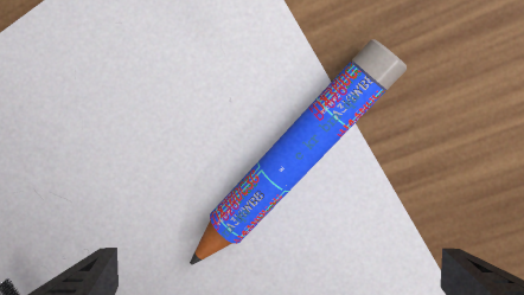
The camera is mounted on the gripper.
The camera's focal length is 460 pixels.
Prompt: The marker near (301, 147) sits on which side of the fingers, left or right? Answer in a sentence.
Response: To bring the tool in line with the marker near (301, 147), nudge it right.

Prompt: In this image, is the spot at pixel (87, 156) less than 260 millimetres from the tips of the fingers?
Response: yes

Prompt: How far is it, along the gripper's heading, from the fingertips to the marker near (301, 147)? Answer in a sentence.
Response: Along where the gripper points, the separation between its tips and the marker near (301, 147) is 2.8 inches.

